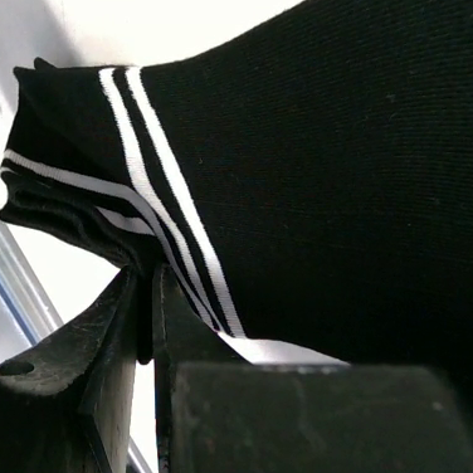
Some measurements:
With the camera turning leftward, would whatever is at the centre of the current view leave the shot later or earlier than the socks located at (356, 155)? Answer: later
Is it wrong to say the cuff located at (82, 123) isn't to the left of the socks located at (356, 155)? Answer: yes
Dragging both straight at the camera, does the cuff located at (82, 123) reach it after the socks located at (356, 155)? Answer: yes
Leaving out the nearer of the cuff located at (82, 123) and the socks located at (356, 155) to the camera, is the socks located at (356, 155) the one left? Answer: no
